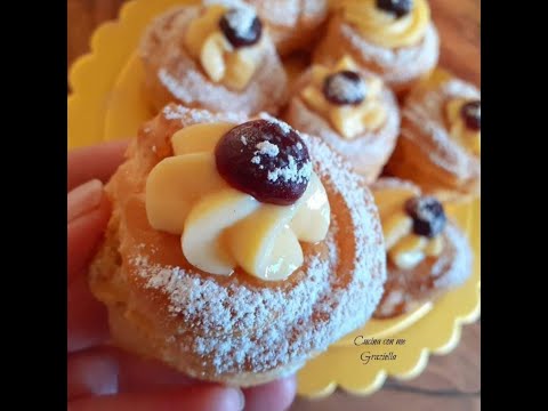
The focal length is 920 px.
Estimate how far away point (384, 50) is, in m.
0.405
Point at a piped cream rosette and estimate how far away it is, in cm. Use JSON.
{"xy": [228, 212], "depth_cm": 21.6}
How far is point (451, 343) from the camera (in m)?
0.363
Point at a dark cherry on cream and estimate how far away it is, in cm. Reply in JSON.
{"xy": [265, 161], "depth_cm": 20.8}
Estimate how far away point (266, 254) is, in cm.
22.1
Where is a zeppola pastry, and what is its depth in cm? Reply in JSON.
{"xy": [235, 248], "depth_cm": 22.1}
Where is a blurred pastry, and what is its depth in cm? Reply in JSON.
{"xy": [417, 248], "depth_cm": 35.1}
